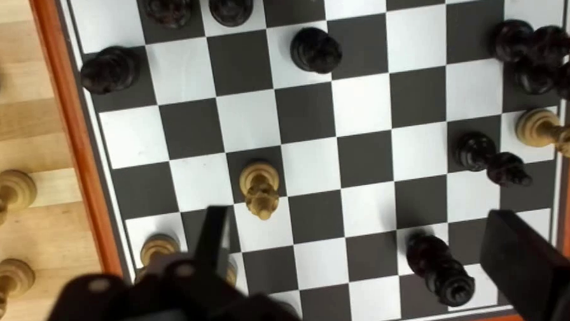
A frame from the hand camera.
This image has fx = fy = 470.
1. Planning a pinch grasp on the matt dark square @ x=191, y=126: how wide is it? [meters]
0.038 meters
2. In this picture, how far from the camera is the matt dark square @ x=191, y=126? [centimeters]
32.3 centimeters
